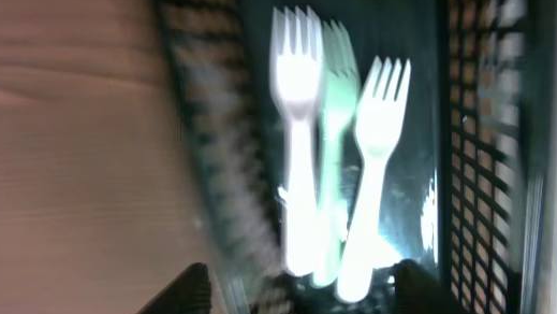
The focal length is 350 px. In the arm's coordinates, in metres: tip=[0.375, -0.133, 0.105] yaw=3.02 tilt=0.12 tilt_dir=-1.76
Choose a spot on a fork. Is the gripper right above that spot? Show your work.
Fork: at (384, 94)
Spot straight below the gripper: (311, 149)
Offset right in the image ≈ 0.039 m
Offset up in the image ≈ 0.033 m
Image right, in the arm's axes = (cos(yaw), sin(yaw)) = (cos(3.02), sin(3.02)) = (-0.993, 0.121)
Image up, in the arm's axes = (-sin(yaw), cos(yaw)) = (-0.121, -0.993)
Move = offset right * image right + offset up * image up = 0.039 * (-0.993, 0.121) + 0.033 * (-0.121, -0.993) = (-0.043, -0.028) m
New position = tip + move = (0.375, -0.133) + (-0.043, -0.028) = (0.332, -0.161) m
Distance to move = sqrt((-0.043)^2 + (-0.028)^2) = 0.051 m
Lined up (within 0.02 m)? 0.051 >= 0.02, so no
